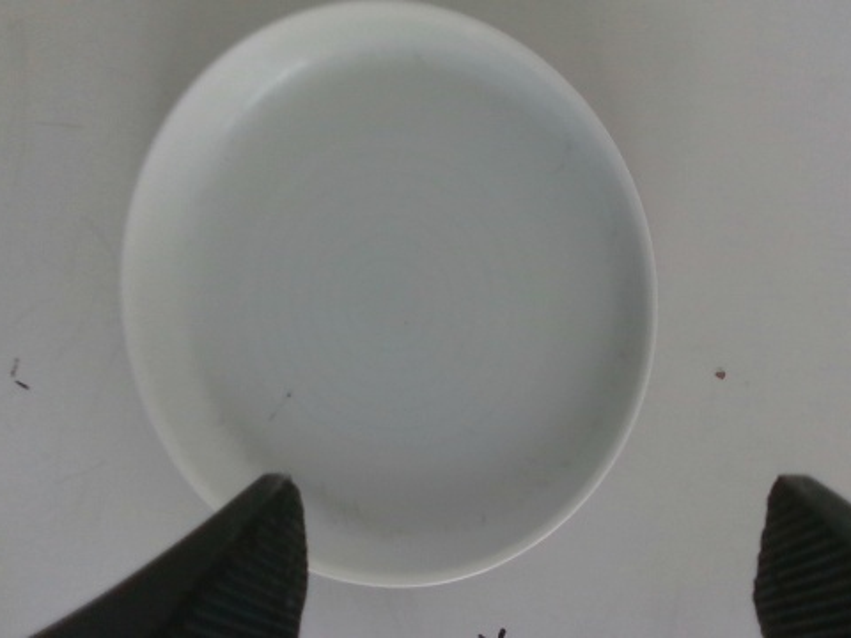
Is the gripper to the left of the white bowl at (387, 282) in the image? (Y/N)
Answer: N
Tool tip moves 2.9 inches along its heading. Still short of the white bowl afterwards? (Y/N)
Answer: Y
